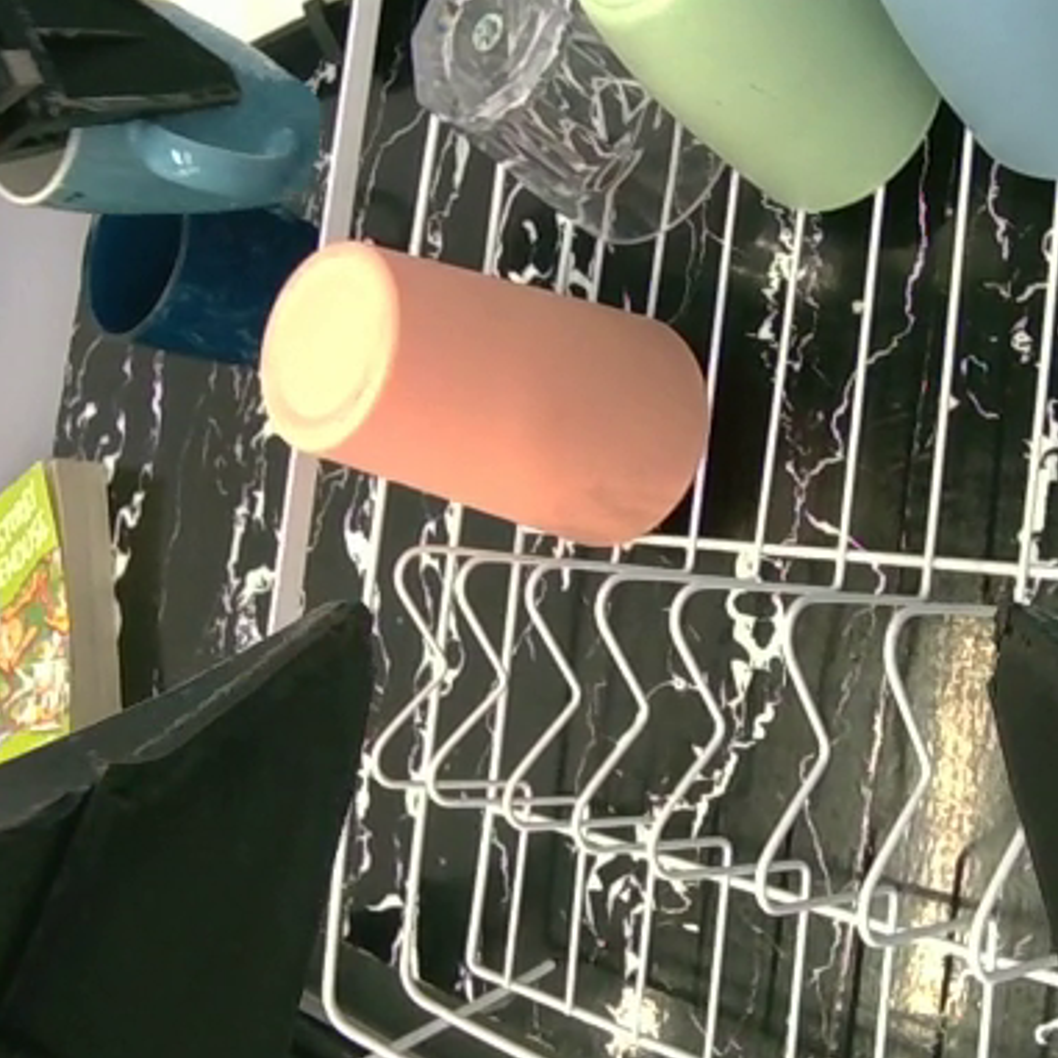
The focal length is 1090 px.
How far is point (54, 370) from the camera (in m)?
0.722
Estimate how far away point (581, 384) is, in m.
0.335
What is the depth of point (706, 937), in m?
0.382
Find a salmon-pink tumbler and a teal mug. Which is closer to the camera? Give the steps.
Salmon-pink tumbler: at (523, 404), depth ~ 31.8 cm
Teal mug: at (226, 159), depth ~ 37.8 cm
Comparison: 31.8 < 37.8
Answer: salmon-pink tumbler
